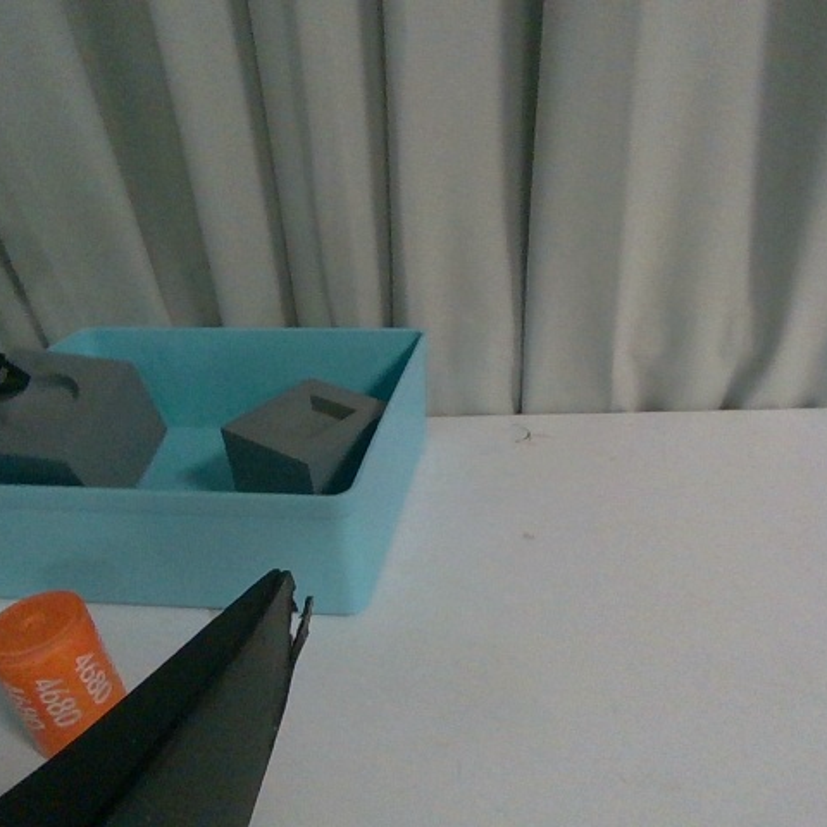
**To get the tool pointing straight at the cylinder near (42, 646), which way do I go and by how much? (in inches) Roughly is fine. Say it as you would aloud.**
Left nine inches / down seven inches

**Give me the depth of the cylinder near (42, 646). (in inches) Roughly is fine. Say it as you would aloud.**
Thirteen inches

